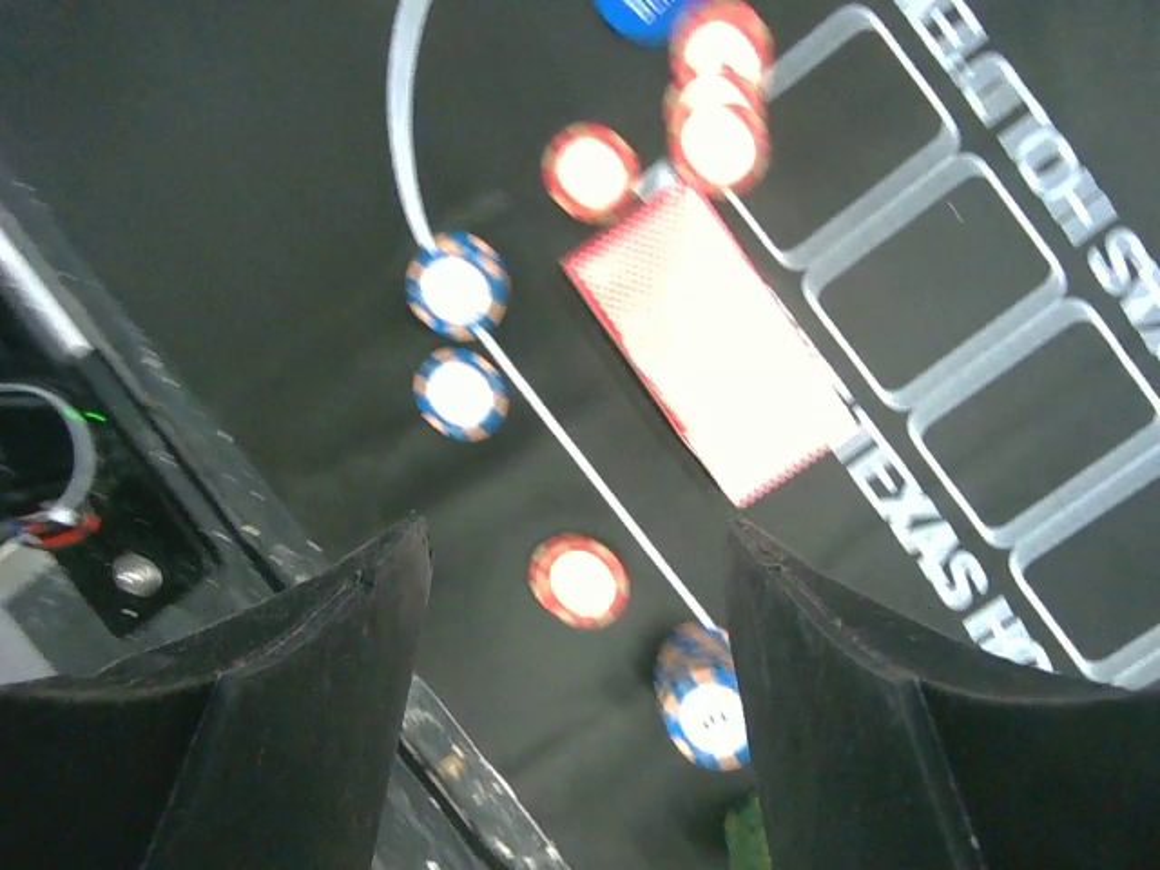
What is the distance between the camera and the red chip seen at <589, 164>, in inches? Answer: I'd say 12.4 in.
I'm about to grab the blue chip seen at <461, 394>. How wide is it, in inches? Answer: 1.8 in
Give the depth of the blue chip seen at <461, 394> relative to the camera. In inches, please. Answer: Somewhere near 13.0 in.
